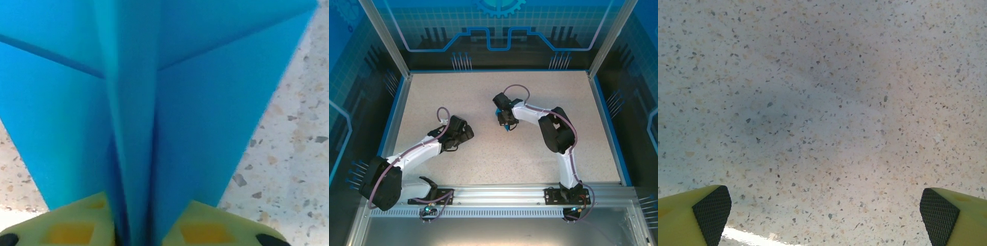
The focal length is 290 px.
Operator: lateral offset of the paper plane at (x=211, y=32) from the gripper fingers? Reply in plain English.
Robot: To be in line with the paper plane at (x=211, y=32), the fingertips should slide 0.021 metres right.
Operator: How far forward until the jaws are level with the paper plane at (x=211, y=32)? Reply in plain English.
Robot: The paper plane at (x=211, y=32) lies ahead of the gripper tips, along the gripper axis, by 0.014 metres.
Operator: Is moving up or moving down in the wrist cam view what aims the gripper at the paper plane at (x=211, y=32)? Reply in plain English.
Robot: In the wrist camera frame, the gripper points at the paper plane at (x=211, y=32) by going up.
